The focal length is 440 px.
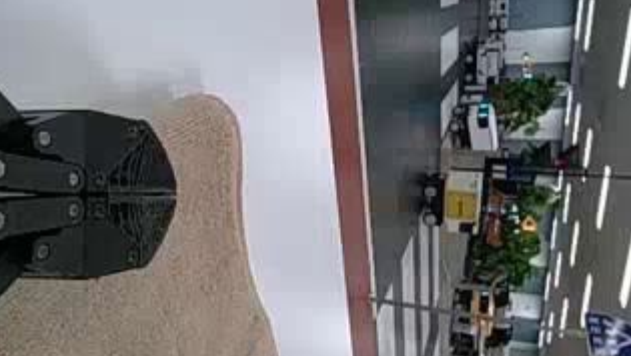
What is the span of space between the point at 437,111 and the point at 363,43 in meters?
3.26

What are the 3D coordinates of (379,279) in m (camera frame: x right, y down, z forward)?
(0.592, 0.934, 3.965)

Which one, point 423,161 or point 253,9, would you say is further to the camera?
point 423,161

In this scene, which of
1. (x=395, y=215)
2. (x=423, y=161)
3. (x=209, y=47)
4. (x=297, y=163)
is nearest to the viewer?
(x=209, y=47)

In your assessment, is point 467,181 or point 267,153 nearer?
point 267,153

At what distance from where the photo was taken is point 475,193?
16.711 ft

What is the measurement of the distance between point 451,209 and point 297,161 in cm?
512.4

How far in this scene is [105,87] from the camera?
8.68 inches

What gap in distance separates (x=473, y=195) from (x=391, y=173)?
149.5 centimetres

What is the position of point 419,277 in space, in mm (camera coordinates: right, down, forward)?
(1358, 1293, 5590)

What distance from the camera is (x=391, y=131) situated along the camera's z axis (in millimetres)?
4095

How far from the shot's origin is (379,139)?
12.329ft

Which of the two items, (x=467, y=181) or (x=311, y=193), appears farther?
(x=467, y=181)

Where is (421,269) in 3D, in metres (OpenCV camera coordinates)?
(1.420, 1.220, 5.741)

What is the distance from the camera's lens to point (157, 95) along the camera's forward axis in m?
0.25

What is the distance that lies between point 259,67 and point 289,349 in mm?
258

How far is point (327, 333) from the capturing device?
48.8 cm

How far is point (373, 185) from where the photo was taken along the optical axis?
12.031ft

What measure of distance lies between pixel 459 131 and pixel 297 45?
7.40 metres

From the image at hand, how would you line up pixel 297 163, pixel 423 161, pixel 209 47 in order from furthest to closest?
1. pixel 423 161
2. pixel 297 163
3. pixel 209 47

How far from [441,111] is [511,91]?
293.6 cm

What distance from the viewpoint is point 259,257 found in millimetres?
347

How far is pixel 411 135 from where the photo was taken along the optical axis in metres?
4.84
